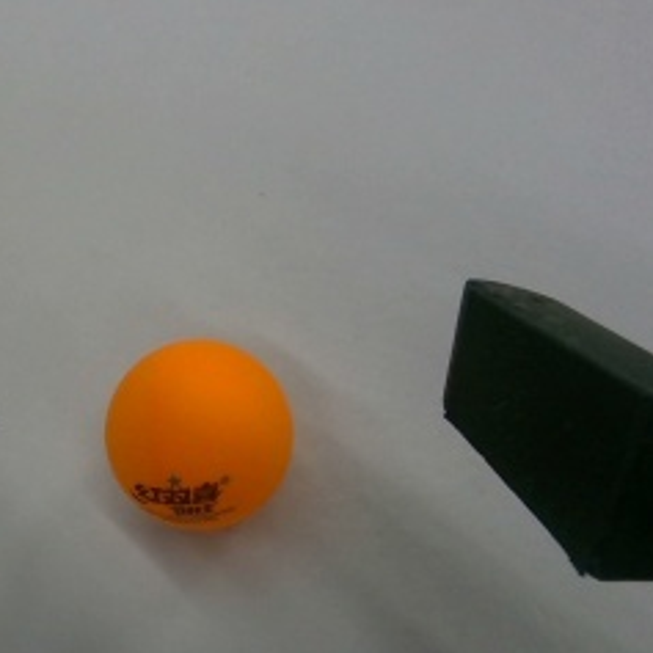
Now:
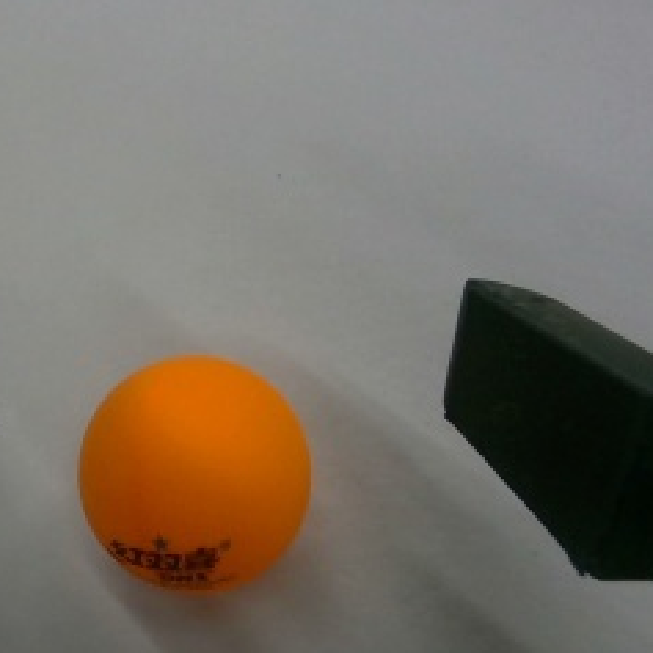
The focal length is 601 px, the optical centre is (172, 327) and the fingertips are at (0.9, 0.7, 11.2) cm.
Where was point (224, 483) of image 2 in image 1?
[224, 433]
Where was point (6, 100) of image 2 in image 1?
[19, 135]
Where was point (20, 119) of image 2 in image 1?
[32, 151]
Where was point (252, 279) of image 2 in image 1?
[246, 283]
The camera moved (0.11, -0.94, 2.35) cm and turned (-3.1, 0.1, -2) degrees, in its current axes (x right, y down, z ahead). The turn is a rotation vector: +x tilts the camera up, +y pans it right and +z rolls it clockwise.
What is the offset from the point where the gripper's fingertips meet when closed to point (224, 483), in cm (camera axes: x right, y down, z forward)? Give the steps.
Same point in image 1: (224, 433)
Lens distortion: small
Corrected for the turn = (224, 433) rotated by (3.1, -0.1, 2) degrees = (219, 401)
Shift in y = 401 - 483 = -82 px
Pixels from centre = 401 - 327 = 74 px
Depth = (focal length · move down - pixels from centre · move ahead) / shift = (601 · (-0.94) - 74 · 2.35) / (-82) = (-564.94 - 173.9) / (-82) = -738.84 / (-82) = 9.0 cm
Right of the camera = (x - centre x) · depth / focal length = (224 - 172) · 9.0 / 601 = 0.8 cm
Down from the camera = (y - centre y) · depth / focal length = (483 - 327) · 9.0 / 601 = 2.3 cm
From the fingertips = (right, down, depth) - fingertips = (0.8, 2.3, 9.0) - (0.9, 0.7, 11.2) = (-0.1, 1.6, -2.2) cm
If I closed now, would that point be between the fingertips? maybe
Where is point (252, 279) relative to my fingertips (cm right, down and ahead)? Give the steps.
Same point in image 1: (246, 283)
Lens distortion: small
Corrected for the turn = (246, 283) rotated by (3.1, -0.1, 2) degrees = (247, 253)
Shift in y = 253 - 279 = -26 px
Pixels from centre = 253 - 327 = -74 px
Depth = (focal length · move down - pixels from centre · move ahead) / shift = (601 · (-0.94) - (-74) · 2.35) / (-26) = (-564.94 - (-173.9)) / (-26) = -391.04 / (-26) = 15.0 cm
Right of the camera = (x - centre x) · depth / focal length = (252 - 172) · 15.0 / 601 = 2.0 cm
Down from the camera = (y - centre y) · depth / focal length = (279 - 327) · 15.0 / 601 = -1.2 cm
From the fingertips = (right, down, depth) - fingertips = (2.0, -1.2, 15.0) - (0.9, 0.7, 11.2) = (1.1, -1.9, 3.8) cm
If I closed now, would that point be between the fingertips? no
